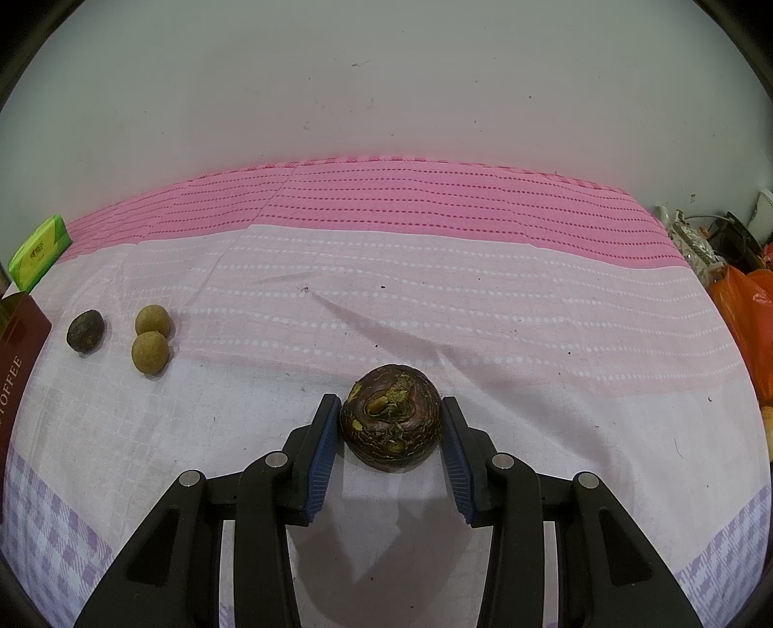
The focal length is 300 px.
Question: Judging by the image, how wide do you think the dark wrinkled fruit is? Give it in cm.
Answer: Approx. 3.5 cm

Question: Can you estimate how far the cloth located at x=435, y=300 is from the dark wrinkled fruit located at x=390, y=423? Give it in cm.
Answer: Approx. 8.7 cm

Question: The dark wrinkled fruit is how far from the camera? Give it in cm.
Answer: Approx. 9.5 cm

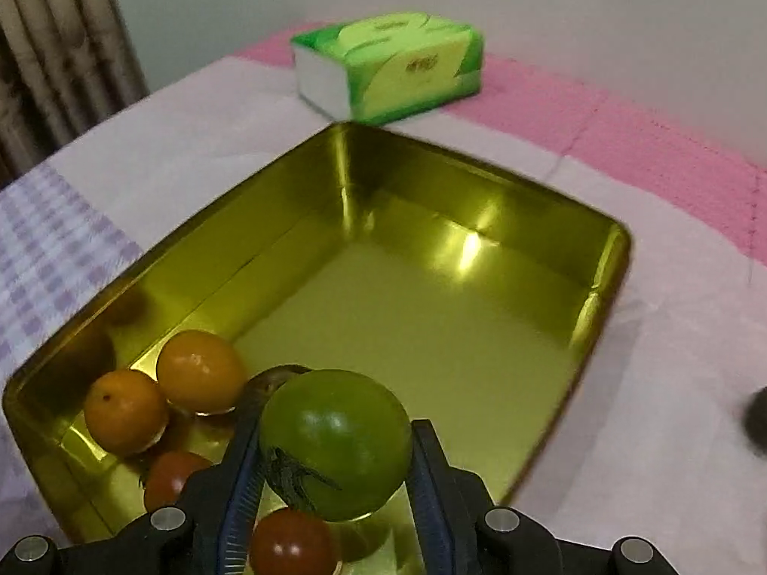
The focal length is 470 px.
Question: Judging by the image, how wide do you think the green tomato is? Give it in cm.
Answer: Approx. 3.5 cm

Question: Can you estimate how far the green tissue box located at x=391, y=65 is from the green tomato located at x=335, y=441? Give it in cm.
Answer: Approx. 29.6 cm

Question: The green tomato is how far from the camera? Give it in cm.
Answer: Approx. 9.6 cm

